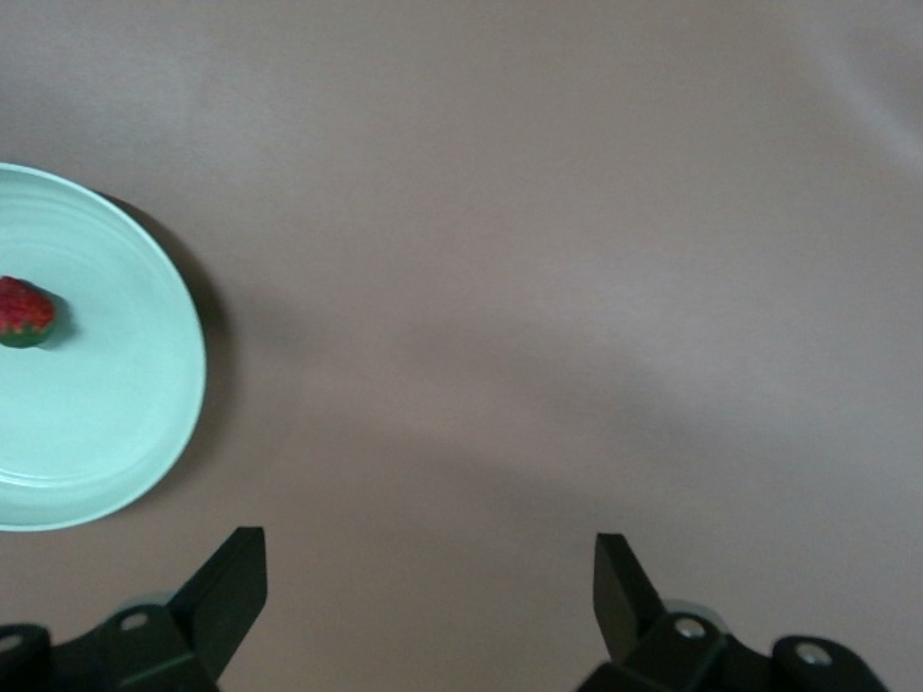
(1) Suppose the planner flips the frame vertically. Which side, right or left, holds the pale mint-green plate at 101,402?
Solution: left
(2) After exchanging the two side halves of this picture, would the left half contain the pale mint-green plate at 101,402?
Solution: no
